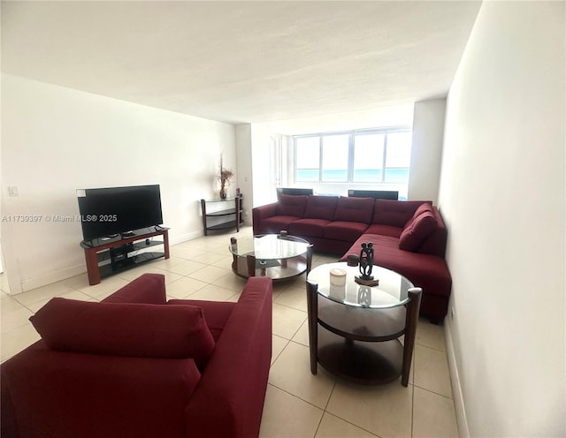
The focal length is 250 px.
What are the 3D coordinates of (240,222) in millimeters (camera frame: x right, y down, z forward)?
(-1011, 73, 5824)

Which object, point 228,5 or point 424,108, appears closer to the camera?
point 228,5

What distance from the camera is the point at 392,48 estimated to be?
220 centimetres

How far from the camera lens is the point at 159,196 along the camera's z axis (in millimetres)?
3830

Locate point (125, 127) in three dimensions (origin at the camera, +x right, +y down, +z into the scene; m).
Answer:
(-2.32, -1.35, 3.64)

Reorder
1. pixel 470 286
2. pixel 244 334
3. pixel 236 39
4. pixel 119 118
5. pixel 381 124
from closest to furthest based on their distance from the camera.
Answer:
1. pixel 244 334
2. pixel 470 286
3. pixel 236 39
4. pixel 119 118
5. pixel 381 124

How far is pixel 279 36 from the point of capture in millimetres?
1950

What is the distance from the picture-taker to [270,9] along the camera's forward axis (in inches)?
64.1

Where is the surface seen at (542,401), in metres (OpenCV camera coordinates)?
(0.67, 0.47, 0.64)

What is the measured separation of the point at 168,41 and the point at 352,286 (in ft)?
7.91

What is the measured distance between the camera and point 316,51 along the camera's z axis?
2197 millimetres

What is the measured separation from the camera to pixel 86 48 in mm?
2057

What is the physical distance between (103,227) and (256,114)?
313 cm

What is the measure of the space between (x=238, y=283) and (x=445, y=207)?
266 cm

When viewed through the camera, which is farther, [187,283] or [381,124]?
[381,124]

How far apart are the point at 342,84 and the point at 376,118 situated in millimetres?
2883

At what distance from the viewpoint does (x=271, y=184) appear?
7098mm

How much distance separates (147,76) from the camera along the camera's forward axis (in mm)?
2688

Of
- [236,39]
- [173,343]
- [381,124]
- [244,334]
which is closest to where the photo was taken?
[173,343]

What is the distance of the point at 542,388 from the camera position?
647 mm

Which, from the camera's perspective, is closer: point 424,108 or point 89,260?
point 89,260

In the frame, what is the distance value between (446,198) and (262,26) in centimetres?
271

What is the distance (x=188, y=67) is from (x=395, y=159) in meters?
6.14
